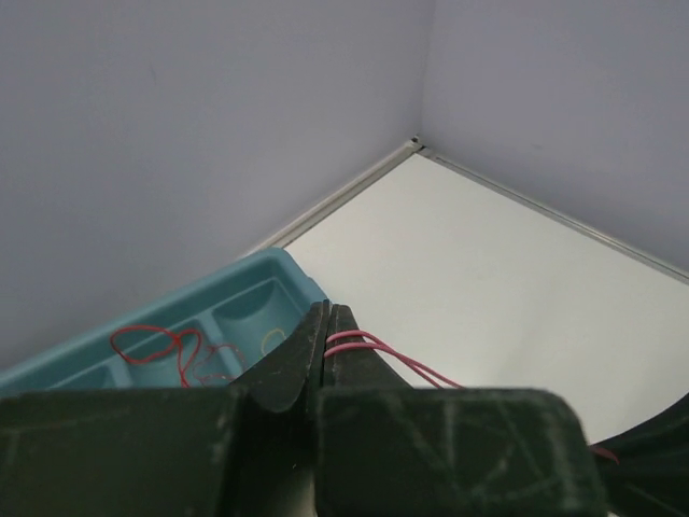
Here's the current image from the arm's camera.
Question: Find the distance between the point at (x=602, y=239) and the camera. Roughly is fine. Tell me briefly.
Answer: Roughly 0.74 meters.

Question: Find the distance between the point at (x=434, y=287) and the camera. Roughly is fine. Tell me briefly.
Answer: Roughly 0.67 meters.

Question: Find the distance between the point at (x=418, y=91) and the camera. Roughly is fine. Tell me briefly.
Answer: Roughly 0.86 meters.

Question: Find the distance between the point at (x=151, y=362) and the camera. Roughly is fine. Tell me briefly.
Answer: Roughly 0.56 meters.

